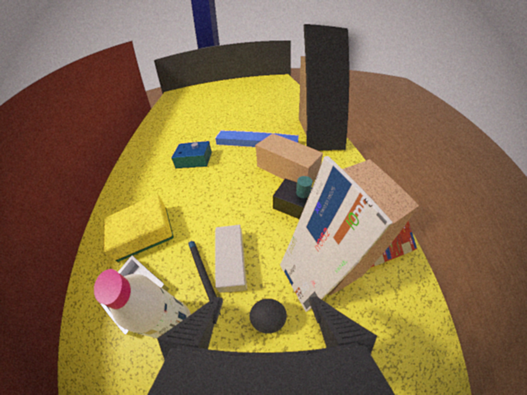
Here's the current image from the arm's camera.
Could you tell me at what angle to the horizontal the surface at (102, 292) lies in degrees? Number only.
0

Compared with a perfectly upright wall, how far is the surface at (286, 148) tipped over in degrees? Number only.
90

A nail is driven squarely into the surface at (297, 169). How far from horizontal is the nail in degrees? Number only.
0

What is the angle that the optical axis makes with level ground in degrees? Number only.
48

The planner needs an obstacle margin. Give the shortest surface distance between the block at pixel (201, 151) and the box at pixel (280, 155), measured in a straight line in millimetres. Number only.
100

